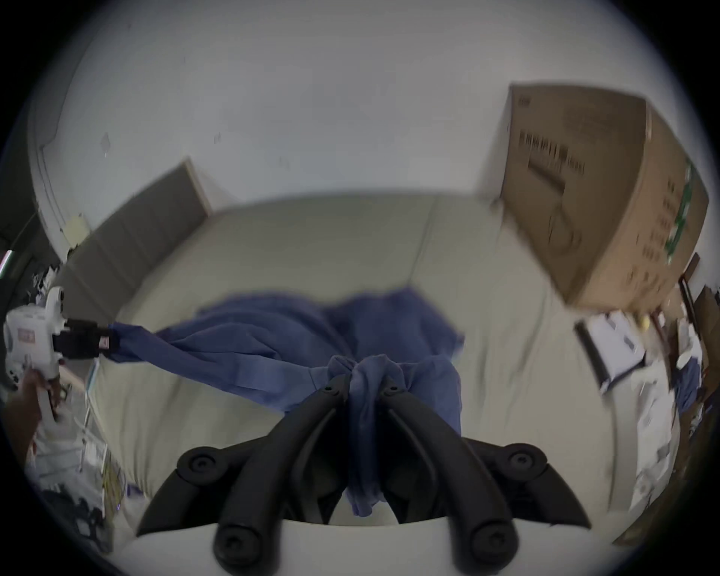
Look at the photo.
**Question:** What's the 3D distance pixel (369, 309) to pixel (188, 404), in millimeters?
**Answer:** 386

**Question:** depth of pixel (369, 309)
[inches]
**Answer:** 13.9

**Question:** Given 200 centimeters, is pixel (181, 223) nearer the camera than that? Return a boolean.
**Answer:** True

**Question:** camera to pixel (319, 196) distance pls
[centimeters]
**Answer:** 82.0

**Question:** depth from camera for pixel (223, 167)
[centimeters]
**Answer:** 82.0

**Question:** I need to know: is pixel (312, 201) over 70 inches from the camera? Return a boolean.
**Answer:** False

